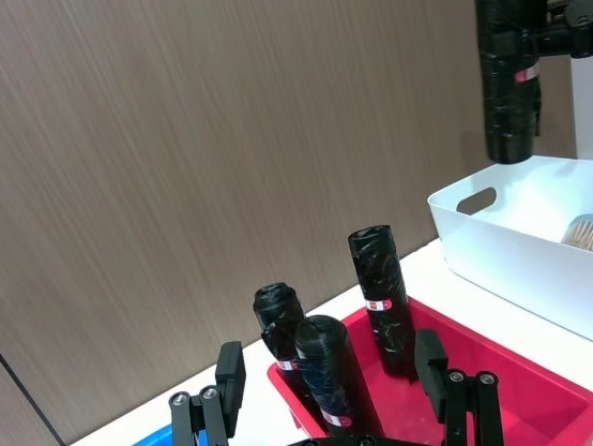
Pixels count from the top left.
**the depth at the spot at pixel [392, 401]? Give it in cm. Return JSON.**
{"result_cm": 43.3}

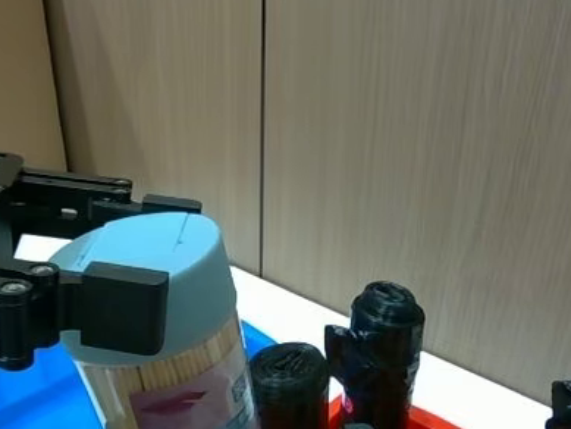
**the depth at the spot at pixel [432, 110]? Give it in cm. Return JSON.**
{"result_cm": 49.2}

